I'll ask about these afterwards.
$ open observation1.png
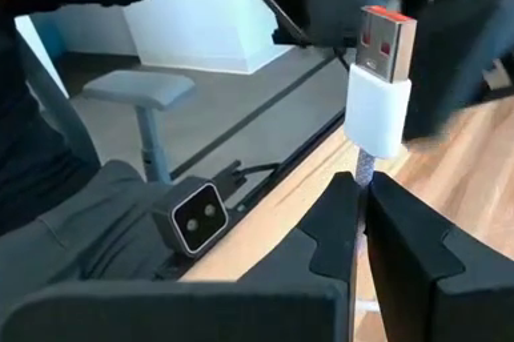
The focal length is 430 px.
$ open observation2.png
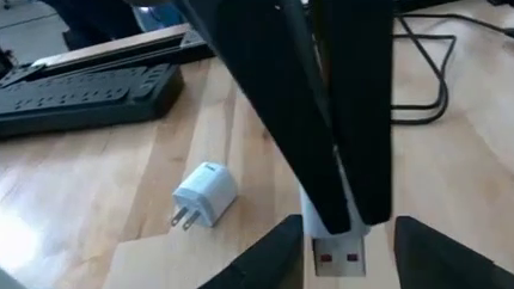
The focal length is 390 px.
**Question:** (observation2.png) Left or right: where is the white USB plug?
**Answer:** Right.

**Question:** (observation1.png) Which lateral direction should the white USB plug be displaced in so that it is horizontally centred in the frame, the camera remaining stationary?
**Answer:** Left.

